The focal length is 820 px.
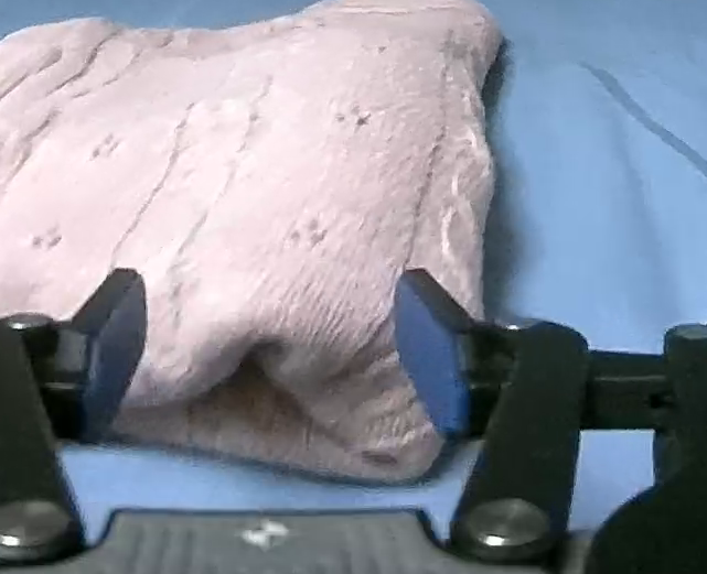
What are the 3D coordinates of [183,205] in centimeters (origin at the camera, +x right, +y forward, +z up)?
(-4.6, 21.9, 2.2)

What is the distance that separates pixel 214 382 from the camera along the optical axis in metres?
0.185

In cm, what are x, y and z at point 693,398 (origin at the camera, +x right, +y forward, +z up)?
(3.8, 8.6, -1.4)

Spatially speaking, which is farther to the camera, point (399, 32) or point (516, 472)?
point (399, 32)

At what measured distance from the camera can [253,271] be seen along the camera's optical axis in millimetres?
191

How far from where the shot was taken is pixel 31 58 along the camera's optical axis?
0.309 m

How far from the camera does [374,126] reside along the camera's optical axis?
9.10 inches

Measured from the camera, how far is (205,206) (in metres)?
0.216

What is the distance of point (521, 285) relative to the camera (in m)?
0.256

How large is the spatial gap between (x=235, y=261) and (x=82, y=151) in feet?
0.281

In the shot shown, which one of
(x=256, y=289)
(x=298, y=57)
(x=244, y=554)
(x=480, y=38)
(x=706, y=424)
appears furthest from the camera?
(x=480, y=38)

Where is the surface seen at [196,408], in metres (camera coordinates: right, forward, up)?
(-0.039, 0.208, -0.032)

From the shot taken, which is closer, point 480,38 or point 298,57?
point 298,57

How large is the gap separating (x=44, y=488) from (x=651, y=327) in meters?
0.204

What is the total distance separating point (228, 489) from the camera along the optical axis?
21.5cm

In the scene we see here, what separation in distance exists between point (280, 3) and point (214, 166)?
0.223 meters

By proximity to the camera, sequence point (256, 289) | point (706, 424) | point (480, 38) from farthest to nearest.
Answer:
1. point (480, 38)
2. point (256, 289)
3. point (706, 424)

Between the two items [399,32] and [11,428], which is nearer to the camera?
[11,428]

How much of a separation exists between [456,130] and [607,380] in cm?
15.2

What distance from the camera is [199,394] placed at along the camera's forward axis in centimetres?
18.7

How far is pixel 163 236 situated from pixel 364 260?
0.056 m

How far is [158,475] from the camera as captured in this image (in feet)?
0.723

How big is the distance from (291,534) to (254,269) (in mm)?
133
